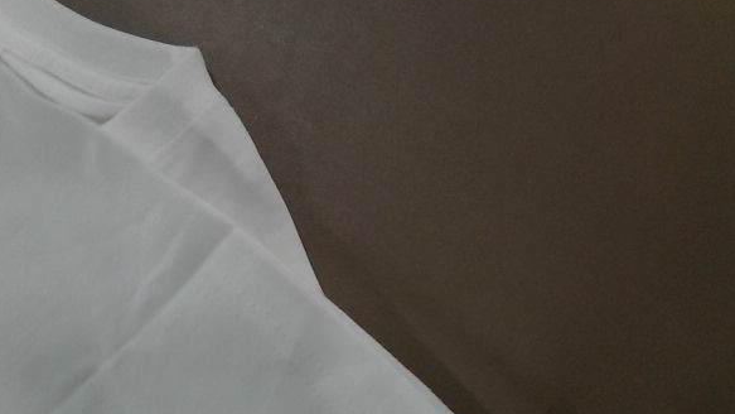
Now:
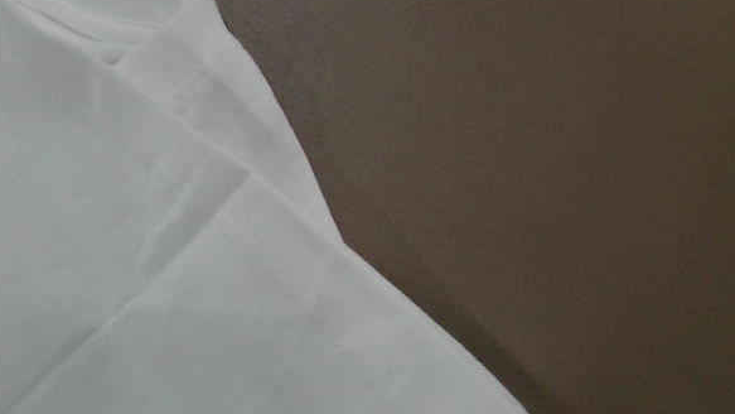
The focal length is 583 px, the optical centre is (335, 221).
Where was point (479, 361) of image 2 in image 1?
[445, 405]
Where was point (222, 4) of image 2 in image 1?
[210, 61]
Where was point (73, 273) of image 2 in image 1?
[72, 319]
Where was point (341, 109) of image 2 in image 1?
[319, 163]
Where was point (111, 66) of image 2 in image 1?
[105, 124]
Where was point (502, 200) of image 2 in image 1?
[468, 251]
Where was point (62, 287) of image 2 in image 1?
[61, 332]
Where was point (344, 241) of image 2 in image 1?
[321, 290]
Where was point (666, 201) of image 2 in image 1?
[622, 253]
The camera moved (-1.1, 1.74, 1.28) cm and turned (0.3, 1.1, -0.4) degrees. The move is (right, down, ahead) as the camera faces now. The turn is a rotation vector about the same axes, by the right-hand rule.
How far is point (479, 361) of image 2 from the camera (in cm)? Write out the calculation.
Match in image 1: (445, 405)
Lens distortion: small
Without the rotation = (445, 405) rotated by (-0.3, -1.1, 0.4) degrees = (432, 408)
Shift in x = 432 - 479 = -47 px
Pixels from centre = 432 - 335 = 97 px
Depth = (focal length * move right - pixels from centre * move ahead) / shift = (583 * (-1.1) - 97 * 1.28) / (-47) = (-641.3 - 124.16) / (-47) = -765.46 / (-47) = 16.3 cm
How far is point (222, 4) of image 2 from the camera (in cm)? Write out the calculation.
Match in image 1: (210, 61)
Lens distortion: small
Without the rotation = (210, 61) rotated by (-0.3, -1.1, 0.4) degrees = (200, 63)
Shift in y = 63 - 4 = 59 px
Pixels from centre = 63 - 221 = -158 px
Depth = (focal length * move down - pixels from centre * move ahead) / shift = (583 * 1.74 - (-158) * 1.28) / 59 = (1014.42 - (-202.24)) / 59 = 1216.66 / 59 = 20.6 cm
